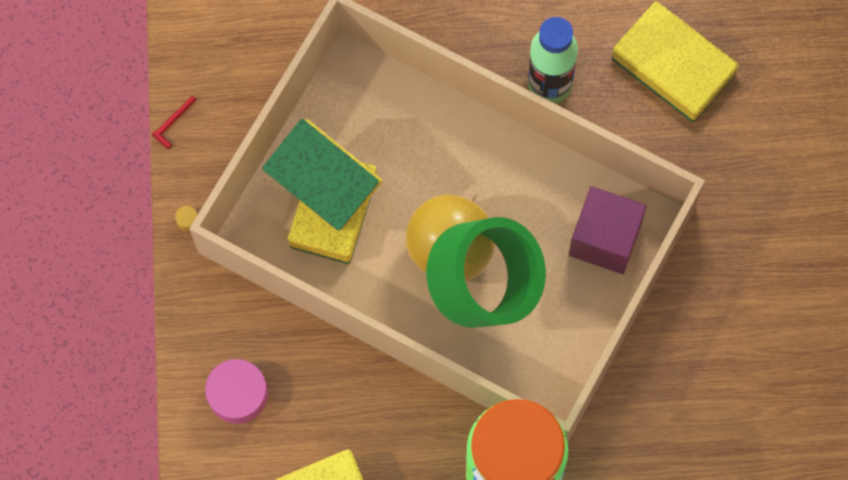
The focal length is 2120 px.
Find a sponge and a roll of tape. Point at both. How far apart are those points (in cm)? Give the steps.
Sponge: at (322, 174), depth ≈ 188.5 cm
Roll of tape: at (518, 267), depth ≈ 187.0 cm
Gap across the image ≈ 19.2 cm
Depth gap = 188.5 − 187.0 = 1.5 cm
Straight-line distance = √(gap across the image² + depth gap²) = √(19.2² + 1.5²) = 19.3 cm
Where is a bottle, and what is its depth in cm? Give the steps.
Position in the image: (553, 60)
Edge pixels: (530, 56), (575, 62)
Size in pixels = √((575 − 530)² + (62 − 56)²) = 45 px
Actual size ≈ 4.0 cm
Depth = focal length × actual size / size in pixels = 2120 × 4.0 / 45 = 188.4 cm
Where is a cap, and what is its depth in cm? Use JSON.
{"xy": [185, 217], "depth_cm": 194.8}
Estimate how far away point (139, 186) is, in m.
2.930
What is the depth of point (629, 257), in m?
1.920
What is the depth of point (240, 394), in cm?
188.8
